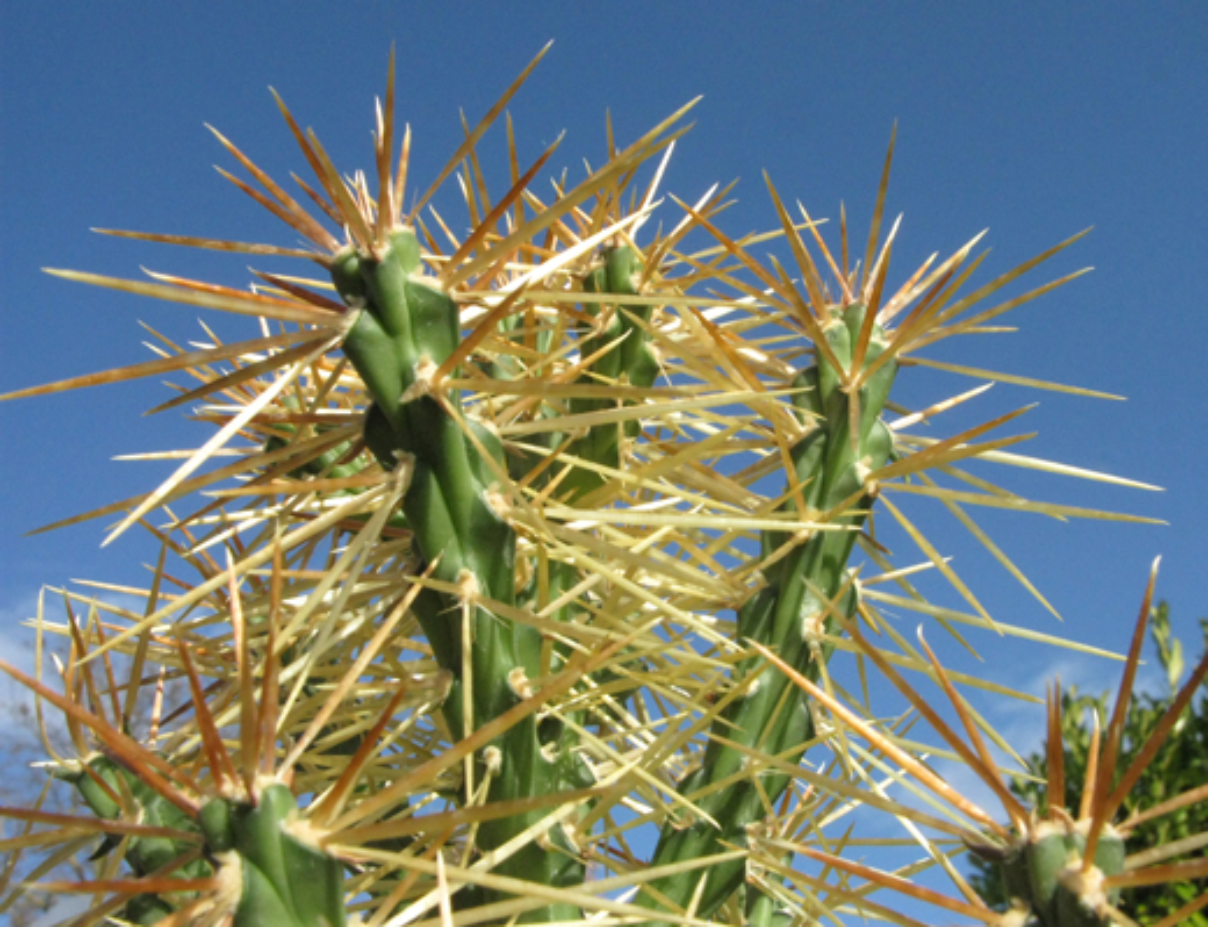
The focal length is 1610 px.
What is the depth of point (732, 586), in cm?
34.7
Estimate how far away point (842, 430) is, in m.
0.349
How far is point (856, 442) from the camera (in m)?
0.347
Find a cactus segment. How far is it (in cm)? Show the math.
Position in the image: (454, 530)
Edges: (389, 238), (556, 916)
Size in pixels = √((556 − 389)² + (916 − 238)²) = 698 px
True size ≈ 13.0 cm
Depth = focal length × true size ÷ size in pixels = 1610 × 13.0 ÷ 698 = 30.0 cm
